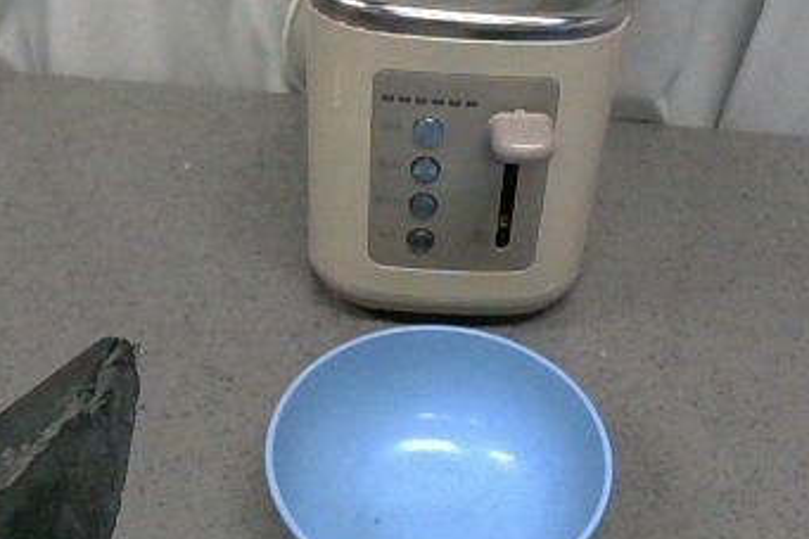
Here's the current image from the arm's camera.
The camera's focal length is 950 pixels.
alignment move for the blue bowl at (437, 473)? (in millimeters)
7 millimetres to the left; 253 millimetres down.
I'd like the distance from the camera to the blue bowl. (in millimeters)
426 millimetres.
